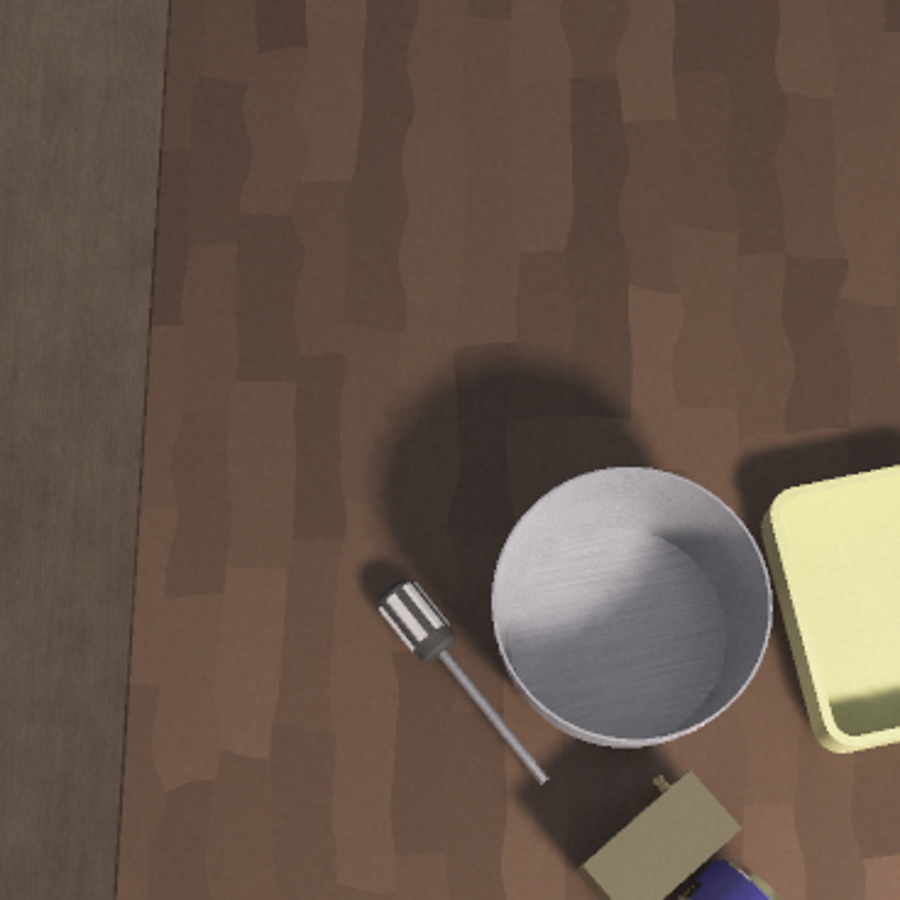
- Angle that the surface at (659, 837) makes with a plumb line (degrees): 90
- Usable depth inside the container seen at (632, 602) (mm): 86
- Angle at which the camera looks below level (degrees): 74
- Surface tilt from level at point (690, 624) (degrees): 0
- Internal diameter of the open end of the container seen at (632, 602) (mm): 131
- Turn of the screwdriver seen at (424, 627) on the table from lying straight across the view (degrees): 52
